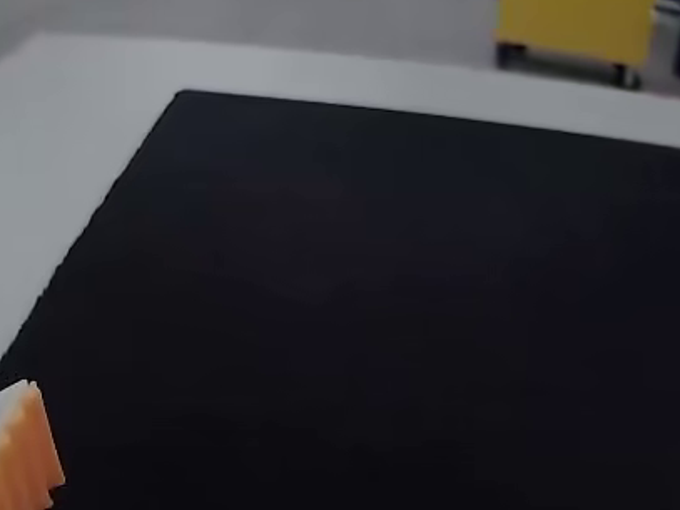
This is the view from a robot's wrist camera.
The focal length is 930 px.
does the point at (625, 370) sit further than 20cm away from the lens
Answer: yep
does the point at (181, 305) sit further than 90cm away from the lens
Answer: nope
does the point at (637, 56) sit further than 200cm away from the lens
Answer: yep
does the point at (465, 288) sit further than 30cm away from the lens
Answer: yep
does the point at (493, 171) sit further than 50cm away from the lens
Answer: yep
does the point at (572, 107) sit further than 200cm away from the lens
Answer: nope
